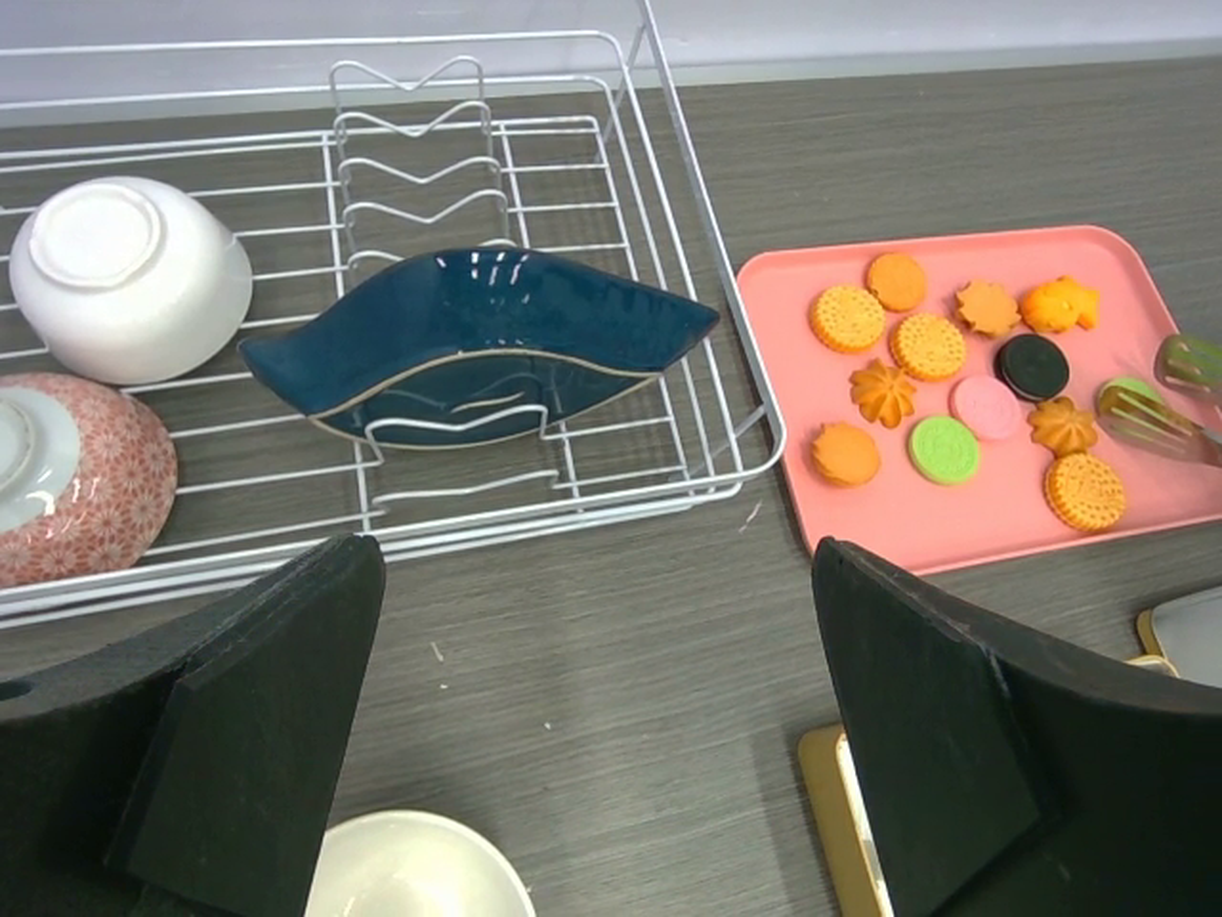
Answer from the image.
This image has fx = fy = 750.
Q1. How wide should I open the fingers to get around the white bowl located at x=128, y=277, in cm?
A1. 9.9

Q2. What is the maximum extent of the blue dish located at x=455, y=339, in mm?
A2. 187

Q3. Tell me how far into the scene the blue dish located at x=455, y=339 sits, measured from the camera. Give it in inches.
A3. 11.7

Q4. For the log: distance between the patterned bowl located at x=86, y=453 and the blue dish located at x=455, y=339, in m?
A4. 0.179

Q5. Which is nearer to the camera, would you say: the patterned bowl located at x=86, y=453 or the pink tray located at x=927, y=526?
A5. patterned bowl

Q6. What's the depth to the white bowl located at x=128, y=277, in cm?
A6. 34.4

